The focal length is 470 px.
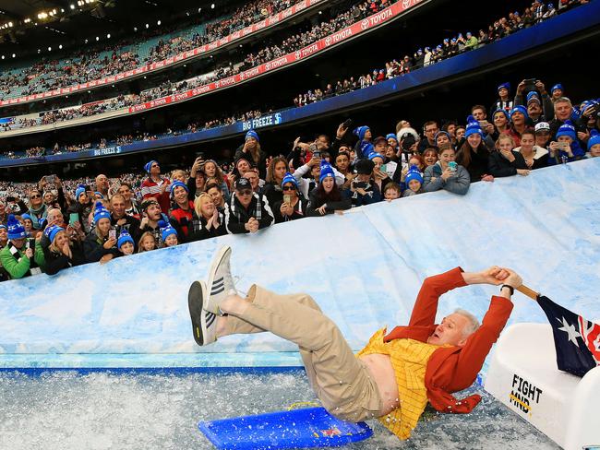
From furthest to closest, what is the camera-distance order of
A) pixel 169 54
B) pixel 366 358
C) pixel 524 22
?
pixel 169 54, pixel 524 22, pixel 366 358

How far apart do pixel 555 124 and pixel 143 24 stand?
30.7 m

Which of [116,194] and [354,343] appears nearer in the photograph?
[354,343]

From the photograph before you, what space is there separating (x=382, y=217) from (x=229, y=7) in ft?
85.8

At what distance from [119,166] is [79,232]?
2609cm

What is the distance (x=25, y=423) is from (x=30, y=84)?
3709 cm

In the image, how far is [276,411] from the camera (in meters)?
2.28

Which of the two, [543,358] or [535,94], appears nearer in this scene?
[543,358]

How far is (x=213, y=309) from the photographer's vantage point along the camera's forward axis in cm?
197

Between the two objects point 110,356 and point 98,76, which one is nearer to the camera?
point 110,356

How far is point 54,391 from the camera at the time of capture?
262cm

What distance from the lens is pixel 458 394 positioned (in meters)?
2.45

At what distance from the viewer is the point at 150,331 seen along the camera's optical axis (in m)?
3.20

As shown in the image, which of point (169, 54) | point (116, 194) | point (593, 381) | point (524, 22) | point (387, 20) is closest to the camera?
point (593, 381)

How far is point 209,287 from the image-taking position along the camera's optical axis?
1974mm

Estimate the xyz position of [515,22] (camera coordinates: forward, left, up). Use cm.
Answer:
(1097, -506, 475)

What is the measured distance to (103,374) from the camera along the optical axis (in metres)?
2.77

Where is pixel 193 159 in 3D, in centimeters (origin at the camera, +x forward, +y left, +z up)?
(2617, 597, 370)

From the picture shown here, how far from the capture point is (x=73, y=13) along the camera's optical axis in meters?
28.4

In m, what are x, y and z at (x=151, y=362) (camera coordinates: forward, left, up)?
(2.81, 0.89, -0.83)

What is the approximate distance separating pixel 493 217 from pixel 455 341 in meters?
1.86

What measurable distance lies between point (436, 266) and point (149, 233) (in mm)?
2331

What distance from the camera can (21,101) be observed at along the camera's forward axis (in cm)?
3114
